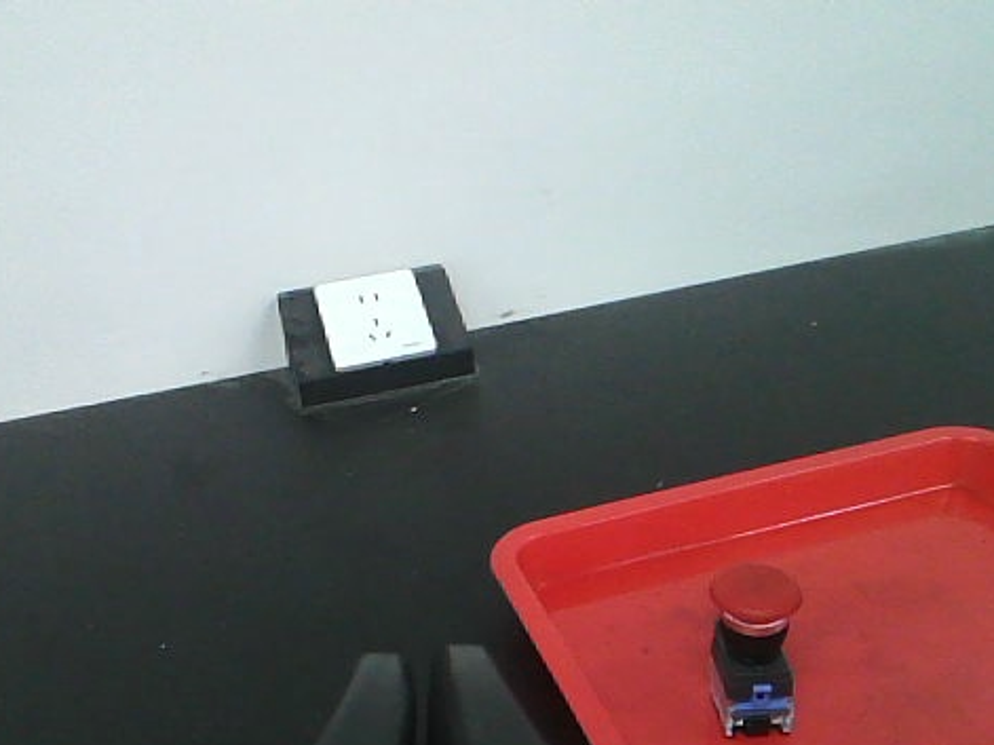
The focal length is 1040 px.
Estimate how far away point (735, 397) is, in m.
0.776
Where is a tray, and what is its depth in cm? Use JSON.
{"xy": [954, 642], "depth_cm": 52.2}
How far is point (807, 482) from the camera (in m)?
0.620
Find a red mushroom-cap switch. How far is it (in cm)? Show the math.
Position in the image: (756, 596)
Endpoints: (714, 599), (800, 599)
Span in pixels = 800 − 714 = 86 px
Physical span ≈ 3.7 cm
Distance = focal length × physical span / span in pixels = 1040 × 3.7 / 86 = 44.7 cm
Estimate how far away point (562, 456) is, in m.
0.729
